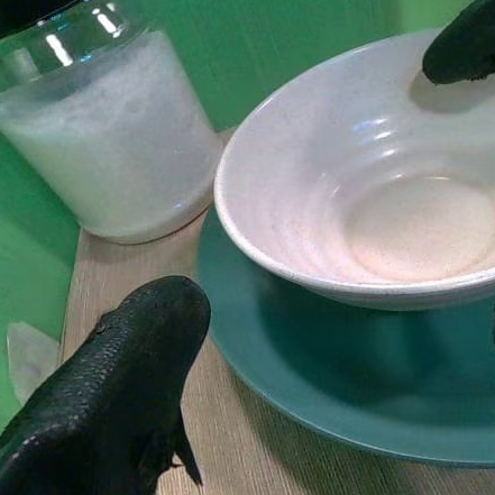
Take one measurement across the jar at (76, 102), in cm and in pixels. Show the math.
Real size ~ 10.6 cm
Endpoints: (20, 151), (160, 29)
Size in pixels = sqrt((160 - 20)**2 + (151 - 29)**2) = 186 px
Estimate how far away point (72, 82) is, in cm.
23.2
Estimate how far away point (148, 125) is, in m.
0.257
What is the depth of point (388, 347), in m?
0.181
